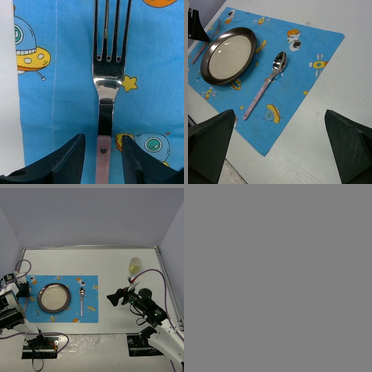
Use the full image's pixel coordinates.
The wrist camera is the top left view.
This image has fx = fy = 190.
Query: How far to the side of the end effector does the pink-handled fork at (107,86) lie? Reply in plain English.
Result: Looks like 0.003 m right.
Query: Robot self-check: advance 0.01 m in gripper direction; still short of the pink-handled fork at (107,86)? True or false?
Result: true
